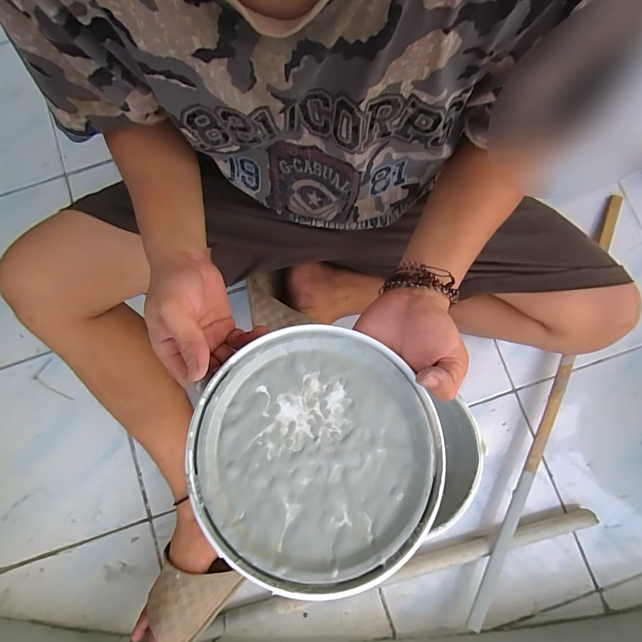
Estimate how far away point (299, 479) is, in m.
0.24
